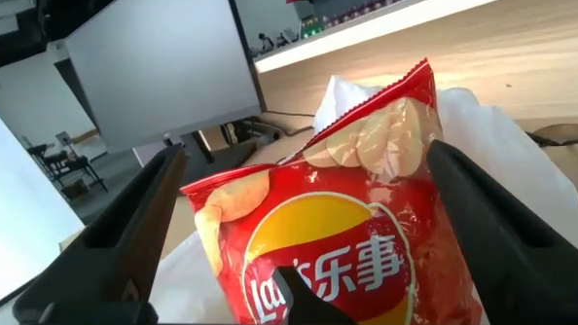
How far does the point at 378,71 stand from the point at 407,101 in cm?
32.6

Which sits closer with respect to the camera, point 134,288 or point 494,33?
point 134,288

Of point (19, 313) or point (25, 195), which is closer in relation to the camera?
point (19, 313)

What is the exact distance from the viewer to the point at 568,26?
288mm

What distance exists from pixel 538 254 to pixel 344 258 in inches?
2.89

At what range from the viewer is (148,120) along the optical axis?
2.176ft

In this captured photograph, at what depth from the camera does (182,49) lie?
54.4 centimetres

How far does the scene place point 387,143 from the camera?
0.139 metres

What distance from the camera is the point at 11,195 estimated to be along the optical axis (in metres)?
2.320

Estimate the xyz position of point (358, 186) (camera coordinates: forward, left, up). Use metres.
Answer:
(0.141, -0.031, -0.011)

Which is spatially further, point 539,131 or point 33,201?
point 33,201

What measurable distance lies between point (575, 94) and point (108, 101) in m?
0.783

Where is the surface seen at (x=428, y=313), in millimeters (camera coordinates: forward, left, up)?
(128, -57, -62)

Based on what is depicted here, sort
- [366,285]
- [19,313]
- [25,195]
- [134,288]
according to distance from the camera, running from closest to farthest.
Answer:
[19,313]
[134,288]
[366,285]
[25,195]

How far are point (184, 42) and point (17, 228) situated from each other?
8.779 ft

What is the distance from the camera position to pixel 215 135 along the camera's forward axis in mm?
788

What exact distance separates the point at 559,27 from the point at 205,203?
349 mm

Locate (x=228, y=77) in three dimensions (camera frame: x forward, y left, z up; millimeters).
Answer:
(519, 99, 139)

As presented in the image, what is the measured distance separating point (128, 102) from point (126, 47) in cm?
11.7

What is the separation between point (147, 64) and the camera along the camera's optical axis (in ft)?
1.967

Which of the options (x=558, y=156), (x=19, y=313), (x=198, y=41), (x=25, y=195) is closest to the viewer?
(x=19, y=313)

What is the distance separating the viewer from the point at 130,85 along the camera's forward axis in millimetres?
644

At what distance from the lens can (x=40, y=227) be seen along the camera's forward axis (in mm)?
2452
